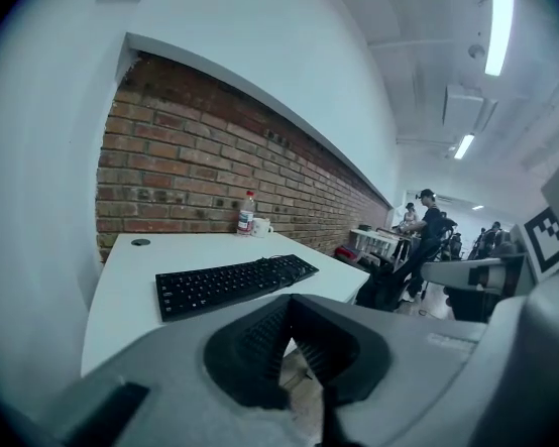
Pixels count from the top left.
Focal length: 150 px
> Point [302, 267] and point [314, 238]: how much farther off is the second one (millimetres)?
Something like 873 millimeters.
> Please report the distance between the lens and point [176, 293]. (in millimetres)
That's 255 millimeters.
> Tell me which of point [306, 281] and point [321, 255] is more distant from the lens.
Point [321, 255].
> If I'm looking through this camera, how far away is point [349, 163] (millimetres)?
About 1259 millimeters from the camera.
